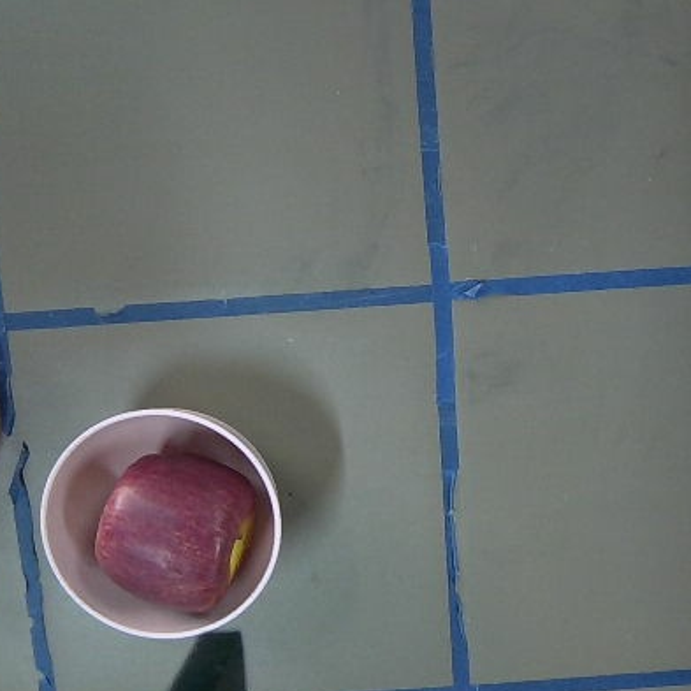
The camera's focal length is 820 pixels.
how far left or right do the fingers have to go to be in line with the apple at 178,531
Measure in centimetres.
left by 13.3 centimetres
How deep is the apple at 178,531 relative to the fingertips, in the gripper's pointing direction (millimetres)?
225 millimetres
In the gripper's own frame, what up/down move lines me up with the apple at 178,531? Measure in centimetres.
down by 5.2 centimetres
